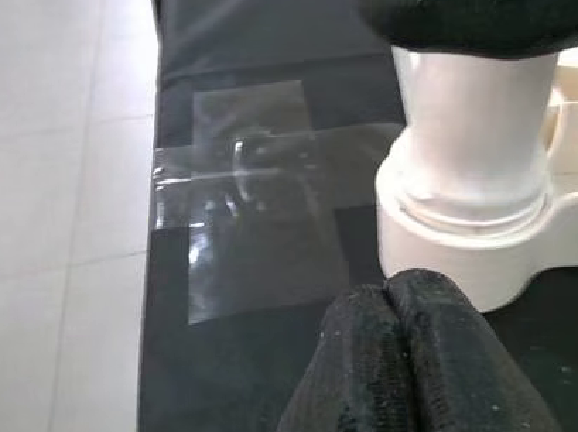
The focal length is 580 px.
please estimate depth for point (488,233)
(in inches) Round it. Spell it out.
seven inches
please estimate depth for point (229,47)
(in inches) Round it. Spell it out.
fourteen inches
please estimate depth for point (351,50)
(in inches) Round it. Spell it out.
fourteen inches
please estimate depth for point (471,410)
(in inches) Round it. Spell it out.
two inches
How far does point (362,405) sit from point (351,50)? (in inches) Round it. Spell it out.
thirteen inches
Is point (362,405) out past 4.9 inches from the camera? Reply YES or NO.
NO
